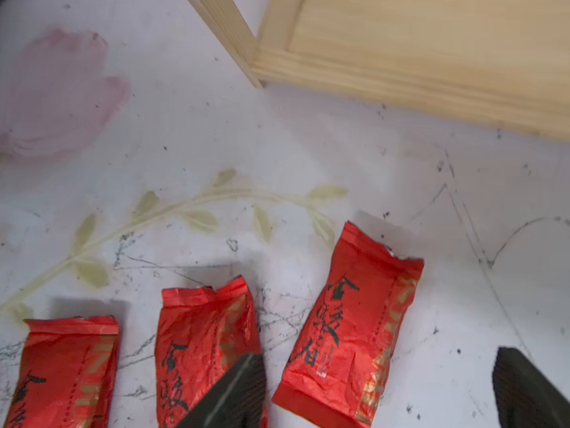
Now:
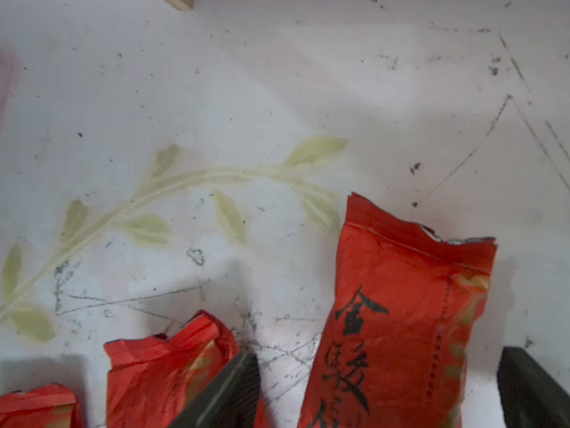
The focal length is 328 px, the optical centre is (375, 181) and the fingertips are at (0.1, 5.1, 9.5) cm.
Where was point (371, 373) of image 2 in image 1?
[343, 323]
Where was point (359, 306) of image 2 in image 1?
[343, 284]
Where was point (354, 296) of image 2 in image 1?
[341, 278]
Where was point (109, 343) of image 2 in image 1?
[166, 289]
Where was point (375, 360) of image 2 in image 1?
[347, 316]
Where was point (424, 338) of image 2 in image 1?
[377, 306]
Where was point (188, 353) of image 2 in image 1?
[225, 302]
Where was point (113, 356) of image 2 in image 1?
[165, 299]
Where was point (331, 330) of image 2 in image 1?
[323, 296]
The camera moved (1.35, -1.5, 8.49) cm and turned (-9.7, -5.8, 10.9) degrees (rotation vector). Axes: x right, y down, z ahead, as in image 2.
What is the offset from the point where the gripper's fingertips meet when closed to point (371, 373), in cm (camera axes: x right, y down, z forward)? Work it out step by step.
Same point in image 1: (343, 323)
Lens distortion: small
Without the rotation = (343, 323) rotated by (9.7, 5.8, -10.9) degrees = (398, 261)
Disparity in y = 261 - 373 = -112 px
Pixels from centre = 261 - 181 = 80 px
Depth = (focal length * move down - pixels from centre * move ahead) / disparity = (328 * (-1.5) - 80 * 8.49) / (-112) = (-492 - 679.2) / (-112) = -1171.2 / (-112) = 10.5 cm
Right of the camera: about -0.1 cm
Down from the camera: about 5.8 cm
Offset = (right, down, depth) - fingertips = (-0.1, 5.8, 10.5) - (0.1, 5.1, 9.5) = (-0.2, 0.7, 1.0) cm
Between the fingers? maybe
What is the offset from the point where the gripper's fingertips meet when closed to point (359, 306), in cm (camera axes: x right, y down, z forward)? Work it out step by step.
Same point in image 1: (343, 284)
Lens distortion: small
Without the rotation = (343, 284) rotated by (9.7, 5.8, -10.9) degrees = (391, 227)
Disparity in y = 227 - 306 = -79 px
Pixels from centre = 227 - 181 = 46 px
Depth = (focal length * move down - pixels from centre * move ahead) / disparity = (328 * (-1.5) - 46 * 8.49) / (-79) = (-492 - 390.54) / (-79) = -882.54 / (-79) = 11.2 cm
Right of the camera: about -0.5 cm
Down from the camera: about 4.0 cm
Offset = (right, down, depth) - fingertips = (-0.5, 4.0, 11.2) - (0.1, 5.1, 9.5) = (-0.6, -1.1, 1.7) cm
Between the fingers? no
